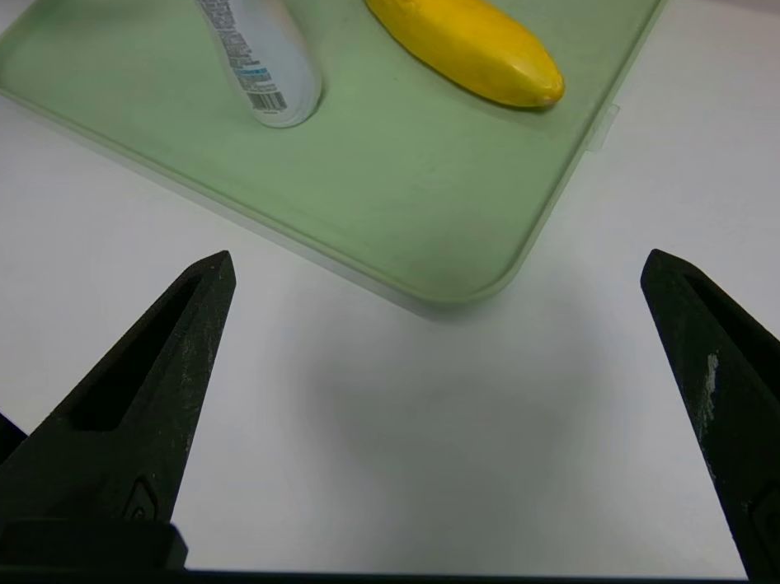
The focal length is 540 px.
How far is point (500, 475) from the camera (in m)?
0.21
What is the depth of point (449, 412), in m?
0.22
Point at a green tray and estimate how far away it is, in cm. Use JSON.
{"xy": [409, 183], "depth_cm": 26.7}
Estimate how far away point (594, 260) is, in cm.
23.7
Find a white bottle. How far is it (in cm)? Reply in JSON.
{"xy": [274, 74], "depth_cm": 25.9}
